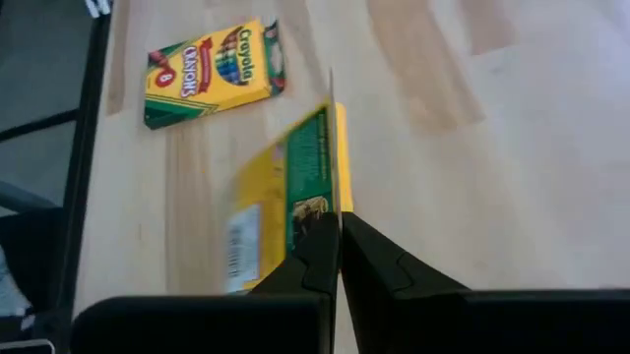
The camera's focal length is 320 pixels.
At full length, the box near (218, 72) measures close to 10.8 cm.
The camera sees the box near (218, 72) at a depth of 23.6 cm.
